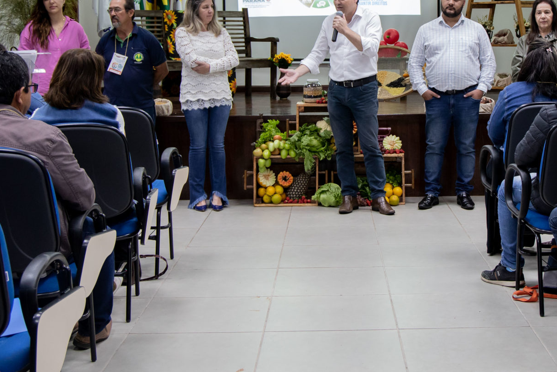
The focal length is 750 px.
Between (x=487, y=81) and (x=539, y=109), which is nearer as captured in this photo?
(x=539, y=109)

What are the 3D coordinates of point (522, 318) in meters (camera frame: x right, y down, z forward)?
(1.05, 0.57, 3.21)

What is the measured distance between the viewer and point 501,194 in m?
3.50

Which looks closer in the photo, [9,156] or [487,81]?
[9,156]

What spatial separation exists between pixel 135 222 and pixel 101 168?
34 cm

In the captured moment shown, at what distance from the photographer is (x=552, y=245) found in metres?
3.65

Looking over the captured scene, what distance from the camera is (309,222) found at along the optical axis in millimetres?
4908

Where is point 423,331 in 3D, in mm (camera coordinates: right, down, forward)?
(600, 594, 3119)

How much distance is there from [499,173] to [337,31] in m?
1.59

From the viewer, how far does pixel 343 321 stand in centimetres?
326

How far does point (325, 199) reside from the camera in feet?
17.2

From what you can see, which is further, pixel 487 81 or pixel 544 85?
pixel 487 81

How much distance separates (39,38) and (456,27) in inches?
109

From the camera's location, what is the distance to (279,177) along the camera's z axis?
17.7ft

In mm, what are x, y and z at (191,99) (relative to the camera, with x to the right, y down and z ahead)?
(-570, -573, 5037)

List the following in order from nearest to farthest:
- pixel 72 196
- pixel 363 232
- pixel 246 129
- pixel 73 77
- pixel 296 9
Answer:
pixel 72 196
pixel 73 77
pixel 363 232
pixel 246 129
pixel 296 9

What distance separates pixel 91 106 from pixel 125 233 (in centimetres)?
55

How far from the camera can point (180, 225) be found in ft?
16.3

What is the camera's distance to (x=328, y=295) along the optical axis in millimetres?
3581

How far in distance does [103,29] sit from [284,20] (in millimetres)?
2190

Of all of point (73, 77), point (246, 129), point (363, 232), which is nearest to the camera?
point (73, 77)

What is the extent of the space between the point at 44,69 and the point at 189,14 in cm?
98

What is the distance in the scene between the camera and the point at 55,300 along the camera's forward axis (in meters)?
2.33
